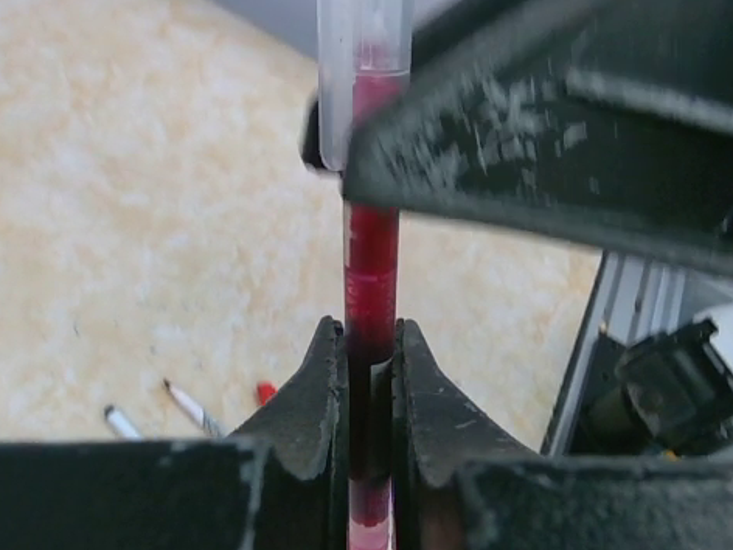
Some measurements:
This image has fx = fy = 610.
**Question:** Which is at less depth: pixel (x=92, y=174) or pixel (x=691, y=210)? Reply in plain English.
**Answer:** Pixel (x=691, y=210) is closest.

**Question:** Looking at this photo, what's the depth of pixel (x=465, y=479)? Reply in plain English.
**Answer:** Somewhere near 3.9 centimeters.

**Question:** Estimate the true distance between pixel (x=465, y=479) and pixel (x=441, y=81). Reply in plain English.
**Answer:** approx 5.7 centimeters

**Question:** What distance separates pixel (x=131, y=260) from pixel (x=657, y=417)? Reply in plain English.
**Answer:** Best guess: 41.8 centimeters.

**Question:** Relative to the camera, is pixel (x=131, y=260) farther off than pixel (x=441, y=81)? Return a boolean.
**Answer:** true

